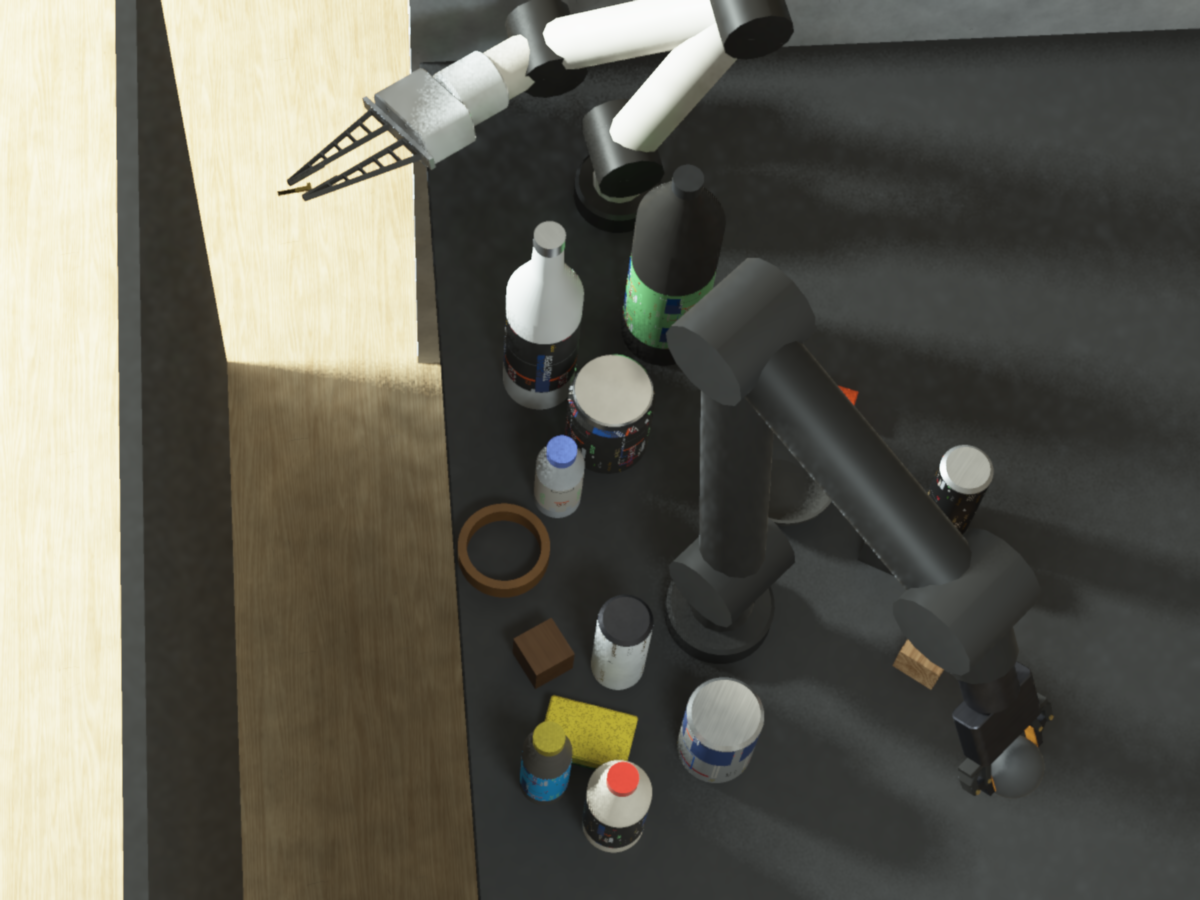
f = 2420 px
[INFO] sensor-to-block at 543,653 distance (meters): 2.4
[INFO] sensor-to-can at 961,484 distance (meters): 2.4
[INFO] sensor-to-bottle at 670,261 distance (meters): 2.4
